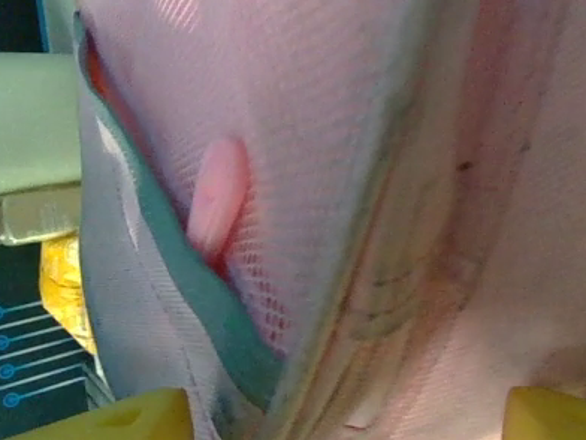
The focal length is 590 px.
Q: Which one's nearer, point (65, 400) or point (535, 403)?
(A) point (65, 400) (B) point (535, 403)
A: B
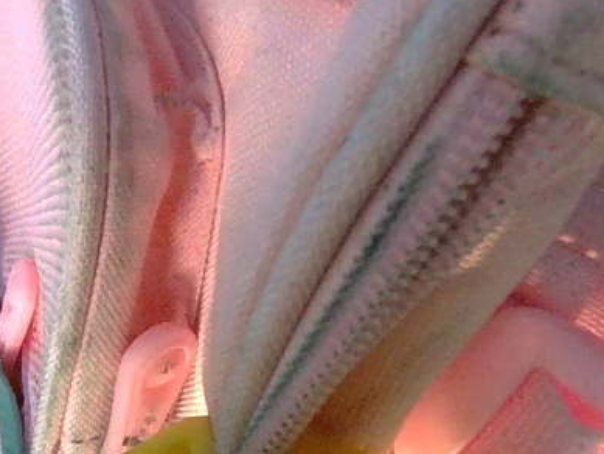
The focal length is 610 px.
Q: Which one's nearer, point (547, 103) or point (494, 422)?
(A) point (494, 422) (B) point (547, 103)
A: B
